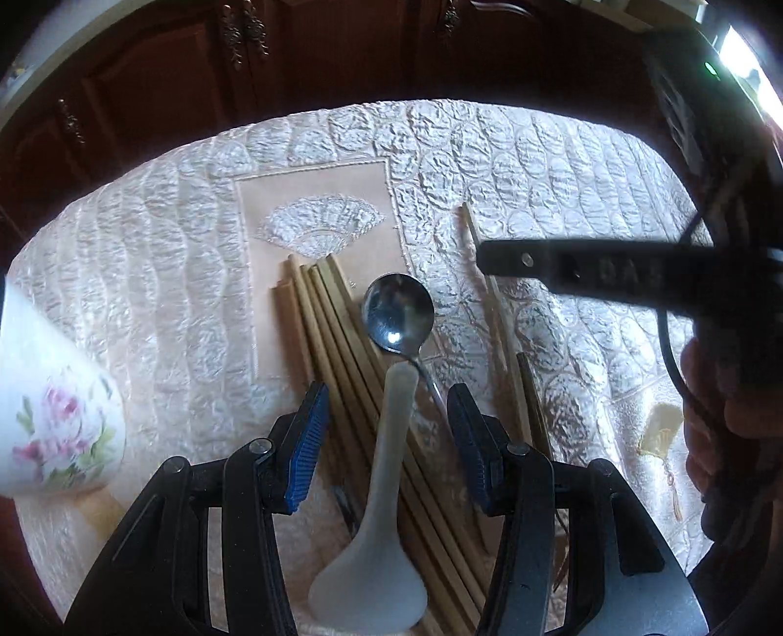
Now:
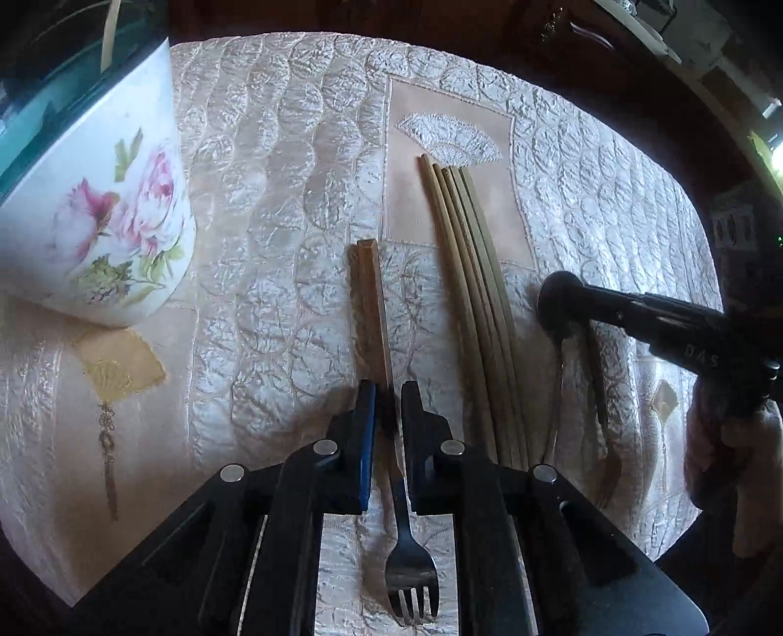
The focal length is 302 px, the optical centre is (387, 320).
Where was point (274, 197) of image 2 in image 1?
[166, 359]
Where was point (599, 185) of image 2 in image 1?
[527, 191]
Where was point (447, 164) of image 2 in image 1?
[318, 256]
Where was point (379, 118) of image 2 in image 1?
[237, 234]
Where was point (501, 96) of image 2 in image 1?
[364, 140]
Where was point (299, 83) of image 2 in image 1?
[159, 223]
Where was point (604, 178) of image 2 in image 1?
[532, 179]
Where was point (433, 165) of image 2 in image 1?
[301, 267]
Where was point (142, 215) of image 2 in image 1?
[62, 436]
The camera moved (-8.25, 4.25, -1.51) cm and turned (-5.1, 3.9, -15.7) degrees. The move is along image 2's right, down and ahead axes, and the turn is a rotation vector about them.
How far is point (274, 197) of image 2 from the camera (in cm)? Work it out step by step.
Same point in image 1: (166, 359)
Lens distortion: too large to triangulate
Depth: about 15.4 cm
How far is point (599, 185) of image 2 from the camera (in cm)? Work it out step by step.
Same point in image 1: (527, 191)
Lens distortion: too large to triangulate
Depth: about 21.5 cm
